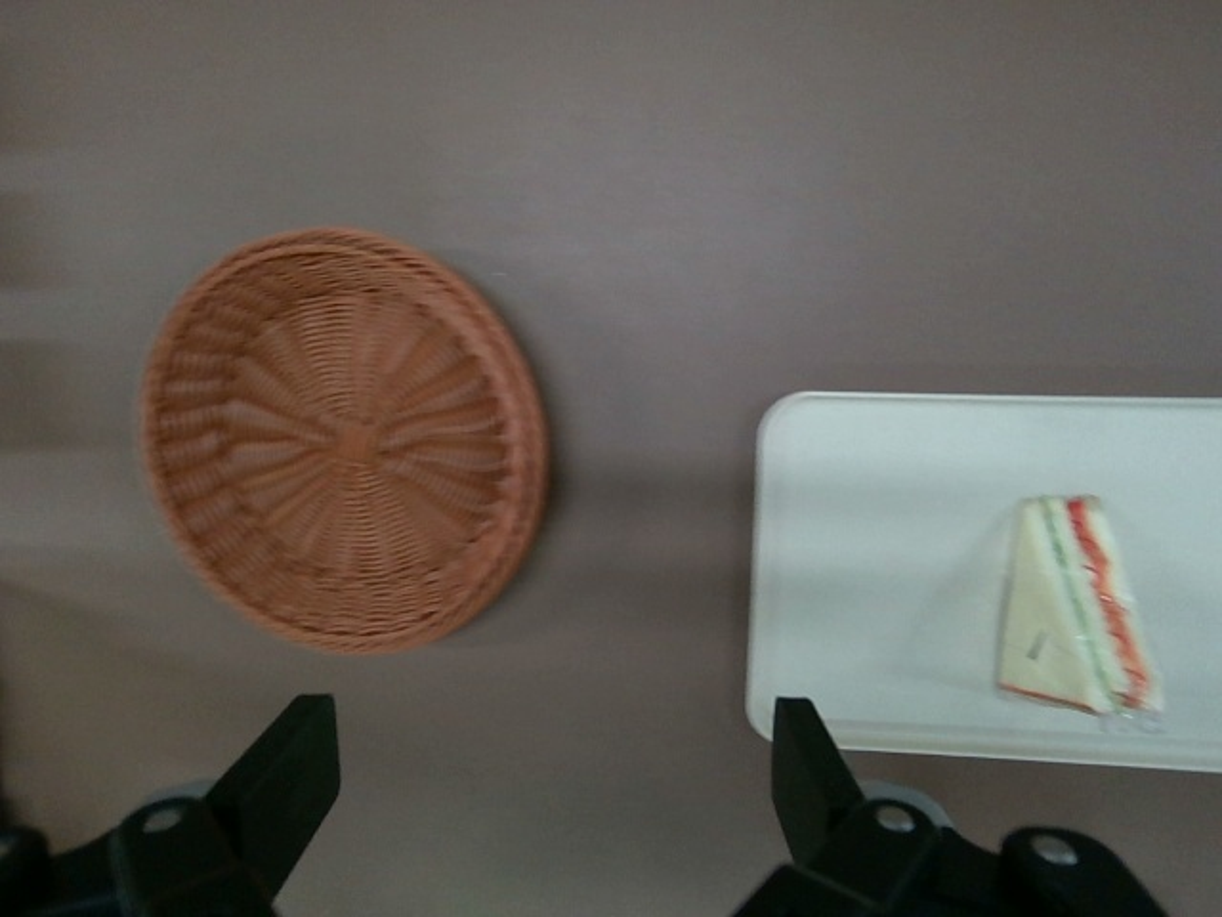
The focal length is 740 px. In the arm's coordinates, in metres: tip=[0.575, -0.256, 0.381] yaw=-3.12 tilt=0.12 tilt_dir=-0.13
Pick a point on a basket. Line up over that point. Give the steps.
Basket: at (346, 444)
Where the gripper would land: (656, 463)
Error right in the picture ≈ -0.227 m
Error up in the picture ≈ 0.015 m
Picture right, in the arm's axes = (cos(yaw), sin(yaw)) = (cos(-3.12), sin(-3.12)) = (-1.000, -0.022)
Picture up, in the arm's axes = (-sin(yaw), cos(yaw)) = (0.022, -1.000)
Move = error right * picture right + error up * picture up = -0.227 * (-1.000, -0.022) + 0.015 * (0.022, -1.000) = (0.227, -0.010) m
New position = tip + move = (0.575, -0.256) + (0.227, -0.010) = (0.802, -0.266) m
Distance to move = sqrt(0.227^2 + (-0.010)^2) = 0.227 m
Lined up before the move (within 0.02 m)? 0.227 >= 0.02, so no
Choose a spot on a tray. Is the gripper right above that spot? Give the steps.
Tray: at (888, 495)
Where the gripper would land: (656, 463)
Error right in the picture ≈ 0.164 m
Error up in the picture ≈ -0.022 m
Picture right, in the arm's axes = (cos(yaw), sin(yaw)) = (cos(-3.12), sin(-3.12)) = (-1.000, -0.022)
Picture up, in the arm's axes = (-sin(yaw), cos(yaw)) = (0.022, -1.000)
Move = error right * picture right + error up * picture up = 0.164 * (-1.000, -0.022) + (-0.022) * (0.022, -1.000) = (-0.164, 0.018) m
New position = tip + move = (0.575, -0.256) + (-0.164, 0.018) = (0.411, -0.238) m
Distance to move = sqrt((-0.164)^2 + 0.018^2) = 0.165 m
Lined up (within 0.02 m)? 0.165 >= 0.02, so no
